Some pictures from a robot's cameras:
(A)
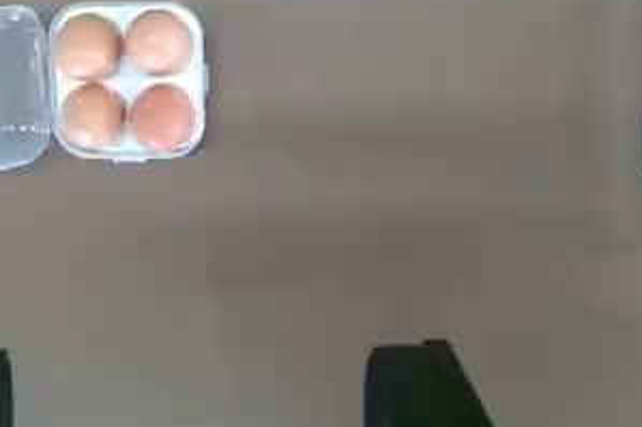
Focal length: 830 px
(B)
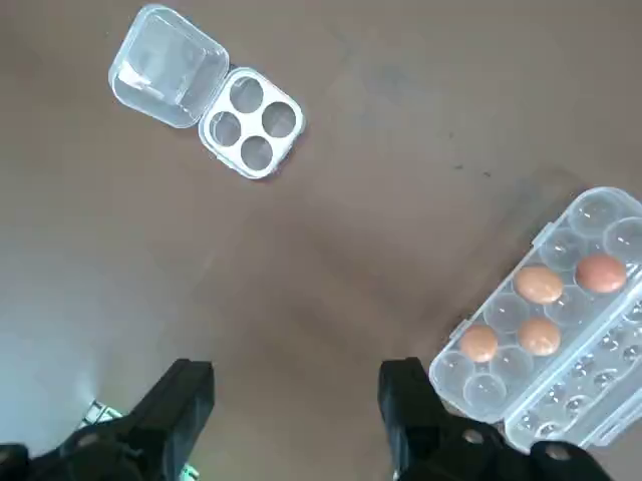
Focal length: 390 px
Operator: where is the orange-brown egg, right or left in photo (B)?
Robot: right
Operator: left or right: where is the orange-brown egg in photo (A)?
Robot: left
